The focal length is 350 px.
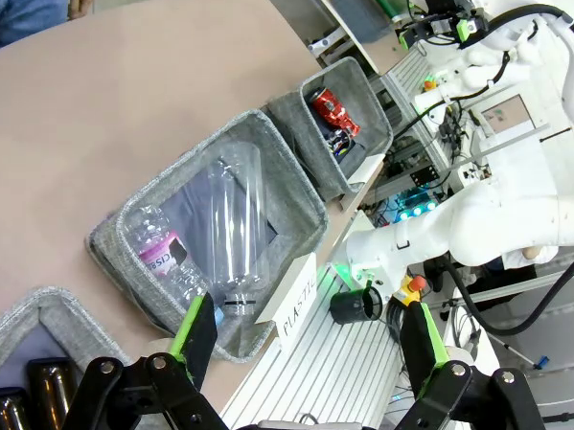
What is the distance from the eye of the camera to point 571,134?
203.3cm

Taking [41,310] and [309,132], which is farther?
[309,132]

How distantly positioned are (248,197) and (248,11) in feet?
1.615

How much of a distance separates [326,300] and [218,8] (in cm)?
72.0

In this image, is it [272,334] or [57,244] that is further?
[272,334]

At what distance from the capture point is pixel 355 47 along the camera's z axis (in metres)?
1.709

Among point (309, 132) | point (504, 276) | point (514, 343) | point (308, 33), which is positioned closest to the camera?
point (309, 132)

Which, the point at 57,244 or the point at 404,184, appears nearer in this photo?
the point at 57,244

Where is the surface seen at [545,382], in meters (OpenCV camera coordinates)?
(1.528, 0.977, 1.464)

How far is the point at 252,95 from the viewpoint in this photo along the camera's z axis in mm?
644

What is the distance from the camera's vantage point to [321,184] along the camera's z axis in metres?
0.640

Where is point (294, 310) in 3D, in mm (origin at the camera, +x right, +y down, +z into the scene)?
(11, 131, 465)

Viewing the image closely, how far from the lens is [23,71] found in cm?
35.5

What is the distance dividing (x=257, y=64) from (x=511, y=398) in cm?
72.1

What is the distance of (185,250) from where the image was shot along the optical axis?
45.0 centimetres

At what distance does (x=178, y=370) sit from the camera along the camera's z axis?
0.304ft

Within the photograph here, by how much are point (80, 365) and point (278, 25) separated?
2.705 ft

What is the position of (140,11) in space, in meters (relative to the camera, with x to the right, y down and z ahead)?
(-0.267, -0.372, 0.520)

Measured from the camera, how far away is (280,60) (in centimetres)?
74.1

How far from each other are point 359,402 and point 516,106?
7.385ft

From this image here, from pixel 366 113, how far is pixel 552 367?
1906mm

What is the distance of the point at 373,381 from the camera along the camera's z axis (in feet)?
2.749

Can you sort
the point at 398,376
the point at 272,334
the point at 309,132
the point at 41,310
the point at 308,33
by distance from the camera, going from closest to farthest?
1. the point at 41,310
2. the point at 272,334
3. the point at 309,132
4. the point at 398,376
5. the point at 308,33
